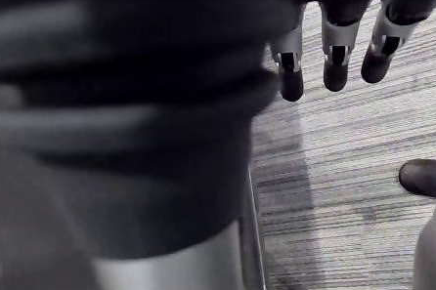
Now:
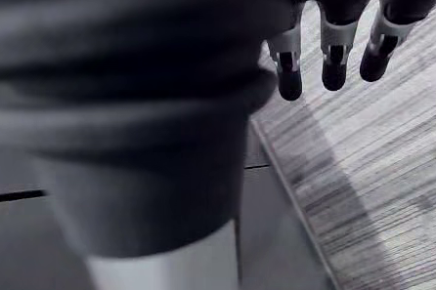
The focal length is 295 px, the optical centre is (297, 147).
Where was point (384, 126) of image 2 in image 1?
[359, 131]
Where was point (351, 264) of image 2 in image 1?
[281, 250]
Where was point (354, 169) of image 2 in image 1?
[316, 162]
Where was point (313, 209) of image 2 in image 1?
[264, 187]
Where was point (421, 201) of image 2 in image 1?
[367, 212]
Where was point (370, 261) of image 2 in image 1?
[300, 253]
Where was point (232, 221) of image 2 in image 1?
on the gripper
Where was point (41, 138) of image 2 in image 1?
on the gripper
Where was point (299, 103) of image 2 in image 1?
hidden
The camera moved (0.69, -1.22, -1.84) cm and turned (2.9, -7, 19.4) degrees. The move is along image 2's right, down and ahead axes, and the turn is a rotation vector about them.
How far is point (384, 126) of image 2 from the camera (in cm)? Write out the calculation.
Same point in image 1: (359, 131)
Lens distortion: small
Without the rotation = (359, 131) rotated by (-2.9, 7, -19.4) degrees = (390, 119)
Parallax in y = 119 − 126 = -7 px, too small to triangulate
Depth ≈ 61.7 cm
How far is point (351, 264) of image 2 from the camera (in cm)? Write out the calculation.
Same point in image 1: (281, 250)
Lens distortion: small
Without the rotation = (281, 250) rotated by (-2.9, 7, -19.4) degrees = (355, 261)
Parallax in x = 355 − 351 = 4 px, too small to triangulate
Depth ≈ 66.3 cm
